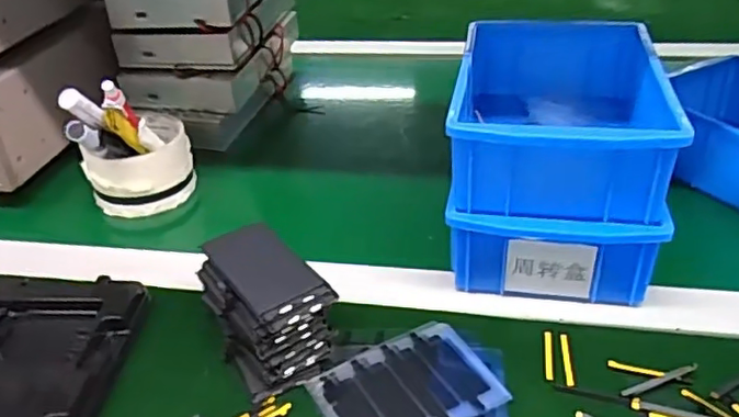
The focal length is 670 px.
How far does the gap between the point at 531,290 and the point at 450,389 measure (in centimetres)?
10.3

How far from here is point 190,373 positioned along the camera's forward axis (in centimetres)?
40.5

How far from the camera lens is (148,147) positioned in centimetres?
53.9

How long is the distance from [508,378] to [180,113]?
421 millimetres

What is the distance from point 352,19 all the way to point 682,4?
47.4cm

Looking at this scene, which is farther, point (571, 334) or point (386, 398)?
point (571, 334)

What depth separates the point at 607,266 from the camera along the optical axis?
1.369 feet

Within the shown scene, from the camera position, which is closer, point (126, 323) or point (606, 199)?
point (606, 199)

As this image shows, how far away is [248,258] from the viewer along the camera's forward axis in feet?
1.355

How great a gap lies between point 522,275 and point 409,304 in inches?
3.05

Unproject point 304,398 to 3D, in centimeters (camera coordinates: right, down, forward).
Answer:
(-3.7, 10.9, 38.2)

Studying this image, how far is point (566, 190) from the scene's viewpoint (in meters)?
0.394

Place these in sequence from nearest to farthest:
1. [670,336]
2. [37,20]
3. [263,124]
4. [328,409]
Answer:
[328,409] < [670,336] < [37,20] < [263,124]

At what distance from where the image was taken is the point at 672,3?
955 millimetres

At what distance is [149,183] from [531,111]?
308 mm

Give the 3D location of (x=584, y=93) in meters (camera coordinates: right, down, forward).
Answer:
(0.175, -0.093, 0.540)

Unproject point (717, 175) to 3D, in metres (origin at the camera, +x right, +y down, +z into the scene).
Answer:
(0.273, -0.026, 0.523)

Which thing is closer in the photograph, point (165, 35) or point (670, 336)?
point (670, 336)

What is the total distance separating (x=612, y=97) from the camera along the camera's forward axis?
0.538 metres

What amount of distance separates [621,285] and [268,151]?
458 millimetres

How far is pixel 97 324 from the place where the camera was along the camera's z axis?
0.419 metres

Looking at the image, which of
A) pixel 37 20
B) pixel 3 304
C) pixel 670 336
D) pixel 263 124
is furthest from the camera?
pixel 263 124

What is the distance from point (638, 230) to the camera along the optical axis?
1.309 feet
